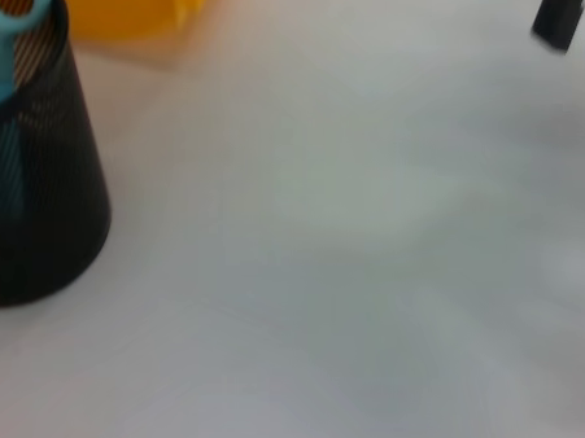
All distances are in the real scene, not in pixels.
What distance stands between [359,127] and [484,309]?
0.097m

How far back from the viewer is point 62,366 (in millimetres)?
280

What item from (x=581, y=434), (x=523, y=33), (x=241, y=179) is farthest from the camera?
(x=523, y=33)

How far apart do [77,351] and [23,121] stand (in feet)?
0.310

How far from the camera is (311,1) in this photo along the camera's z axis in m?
0.391

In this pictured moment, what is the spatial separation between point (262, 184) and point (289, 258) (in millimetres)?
37

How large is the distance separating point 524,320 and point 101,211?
0.164 metres

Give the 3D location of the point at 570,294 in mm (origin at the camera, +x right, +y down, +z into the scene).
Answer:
(105, 29, 306)

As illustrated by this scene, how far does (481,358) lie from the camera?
0.950 feet

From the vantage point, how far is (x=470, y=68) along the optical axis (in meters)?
0.371

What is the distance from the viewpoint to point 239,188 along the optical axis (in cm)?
32.6

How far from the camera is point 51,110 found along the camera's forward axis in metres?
0.235

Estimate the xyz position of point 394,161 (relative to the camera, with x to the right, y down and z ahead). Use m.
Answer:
(0.044, -0.025, 0.337)

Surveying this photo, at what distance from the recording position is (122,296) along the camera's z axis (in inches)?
11.64

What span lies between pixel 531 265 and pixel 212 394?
133 millimetres

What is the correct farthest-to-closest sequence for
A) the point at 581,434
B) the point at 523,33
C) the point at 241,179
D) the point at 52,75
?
the point at 523,33 > the point at 241,179 > the point at 581,434 > the point at 52,75

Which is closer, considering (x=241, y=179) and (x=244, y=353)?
(x=244, y=353)

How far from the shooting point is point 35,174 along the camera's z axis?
0.249 meters

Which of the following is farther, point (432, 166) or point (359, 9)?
point (359, 9)

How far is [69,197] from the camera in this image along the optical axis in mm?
272

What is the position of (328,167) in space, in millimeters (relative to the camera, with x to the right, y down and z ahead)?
(15, -22, 334)

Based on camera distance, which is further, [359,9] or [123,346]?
[359,9]

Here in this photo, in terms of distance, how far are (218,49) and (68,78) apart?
0.461ft
